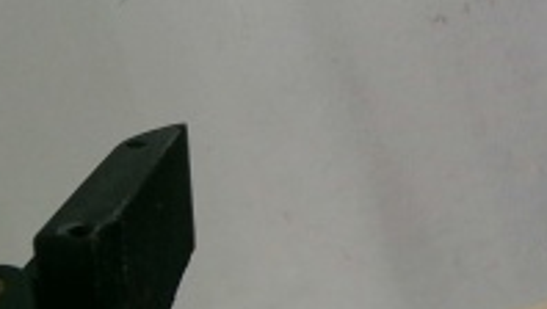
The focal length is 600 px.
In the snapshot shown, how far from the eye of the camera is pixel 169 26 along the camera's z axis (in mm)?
217

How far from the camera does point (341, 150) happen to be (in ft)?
0.723

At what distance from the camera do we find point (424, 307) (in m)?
0.229

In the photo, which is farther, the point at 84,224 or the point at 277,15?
the point at 277,15

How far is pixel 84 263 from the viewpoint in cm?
7.1

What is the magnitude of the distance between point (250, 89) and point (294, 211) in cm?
4.8

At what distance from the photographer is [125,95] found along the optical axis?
0.223 m

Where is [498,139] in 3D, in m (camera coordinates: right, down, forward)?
(0.083, -0.006, 0.214)

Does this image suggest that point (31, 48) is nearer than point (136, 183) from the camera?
No

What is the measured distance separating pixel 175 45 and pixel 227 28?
0.066ft

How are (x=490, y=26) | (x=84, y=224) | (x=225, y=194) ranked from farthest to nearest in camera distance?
(x=225, y=194)
(x=490, y=26)
(x=84, y=224)

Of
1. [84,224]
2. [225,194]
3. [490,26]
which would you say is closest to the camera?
[84,224]

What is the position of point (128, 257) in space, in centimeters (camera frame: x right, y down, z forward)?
(-1.8, 1.3, 7.9)

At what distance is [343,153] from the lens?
220 mm

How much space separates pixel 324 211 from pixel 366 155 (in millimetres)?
26

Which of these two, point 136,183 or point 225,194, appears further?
point 225,194

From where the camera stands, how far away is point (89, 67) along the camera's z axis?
8.76 inches

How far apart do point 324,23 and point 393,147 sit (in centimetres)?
5.2

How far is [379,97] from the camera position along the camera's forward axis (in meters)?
0.215

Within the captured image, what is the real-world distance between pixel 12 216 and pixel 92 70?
0.065m

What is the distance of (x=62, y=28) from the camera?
0.724 ft

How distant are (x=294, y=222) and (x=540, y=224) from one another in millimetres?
92

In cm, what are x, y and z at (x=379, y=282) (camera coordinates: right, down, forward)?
(4.1, 4.9, 22.9)
